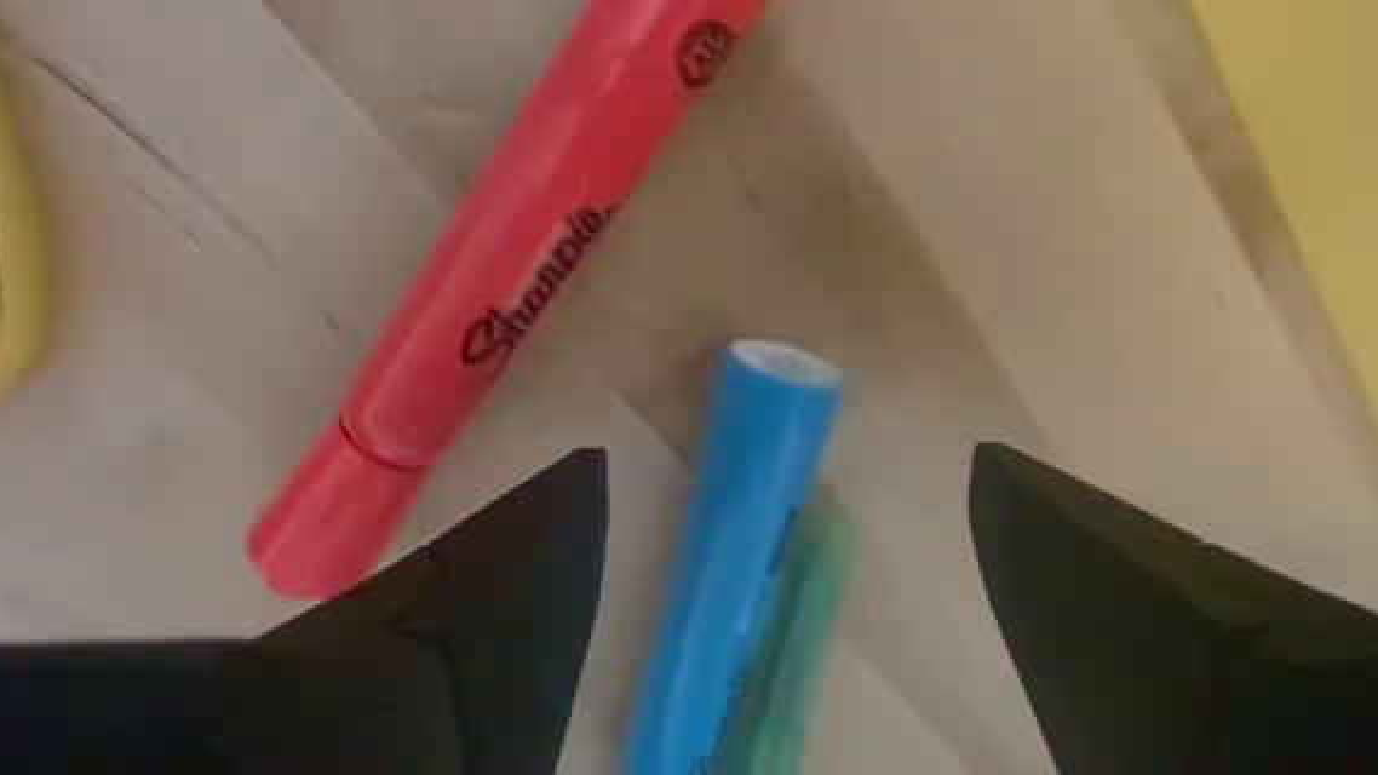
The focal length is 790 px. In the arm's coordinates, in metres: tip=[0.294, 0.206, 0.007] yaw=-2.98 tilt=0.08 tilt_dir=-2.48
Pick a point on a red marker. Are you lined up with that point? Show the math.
Red marker: at (546, 255)
Going straight down, the gripper lands at: (793, 466)
Gap right in the picture ~ -0.032 m
Gap up in the picture ~ 0.031 m
Picture right, in the arm's axes = (cos(yaw), sin(yaw)) = (cos(-2.98), sin(-2.98)) = (-0.987, -0.161)
Picture up, in the arm's axes = (-sin(yaw), cos(yaw)) = (0.161, -0.987)
Move = gap right * picture right + gap up * picture up = -0.032 * (-0.987, -0.161) + 0.031 * (0.161, -0.987) = (0.037, -0.025) m
Goal = tip + move = (0.294, 0.206) + (0.037, -0.025) = (0.331, 0.181) m
Distance to move = sqrt(0.037**2 + (-0.025)**2) = 0.045 m
Lined up (within 0.02 m)? 0.045 >= 0.02, so no
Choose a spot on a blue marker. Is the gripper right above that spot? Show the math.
Blue marker: at (732, 543)
Going straight down, the gripper lands at: (793, 466)
Gap right in the picture ~ -0.008 m
Gap up in the picture ~ -0.013 m
Picture right, in the arm's axes = (cos(yaw), sin(yaw)) = (cos(-2.98), sin(-2.98)) = (-0.987, -0.161)
Picture up, in the arm's axes = (-sin(yaw), cos(yaw)) = (0.161, -0.987)
Move = gap right * picture right + gap up * picture up = -0.008 * (-0.987, -0.161) + (-0.013) * (0.161, -0.987) = (0.006, 0.014) m
Goal = tip + move = (0.294, 0.206) + (0.006, 0.014) = (0.300, 0.220) m
Distance to move = sqrt(0.006**2 + 0.014**2) = 0.015 m
Lined up (within 0.02 m)? 0.015 < 0.02, so yes
